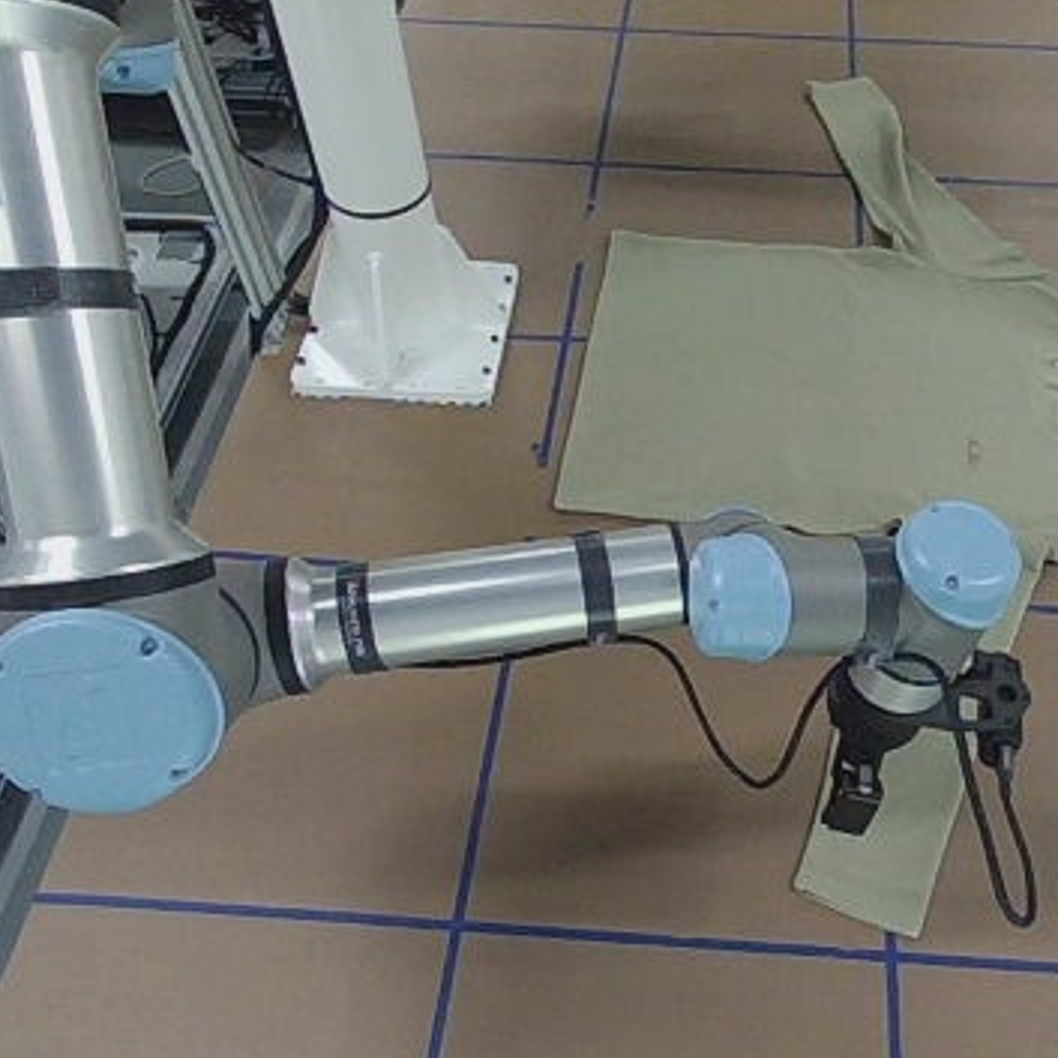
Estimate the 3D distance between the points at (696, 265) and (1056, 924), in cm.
100.4
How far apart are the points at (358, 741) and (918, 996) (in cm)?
59.6
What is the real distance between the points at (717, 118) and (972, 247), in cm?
49.0
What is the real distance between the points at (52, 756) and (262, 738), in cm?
56.8
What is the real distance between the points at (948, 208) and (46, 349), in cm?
139.1
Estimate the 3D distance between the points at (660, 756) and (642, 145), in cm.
108.9
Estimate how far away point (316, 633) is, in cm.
73.7
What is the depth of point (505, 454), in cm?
135.9
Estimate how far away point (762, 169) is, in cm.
171.2
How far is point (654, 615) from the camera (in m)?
0.78
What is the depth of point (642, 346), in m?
1.47
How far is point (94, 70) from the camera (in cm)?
57.3
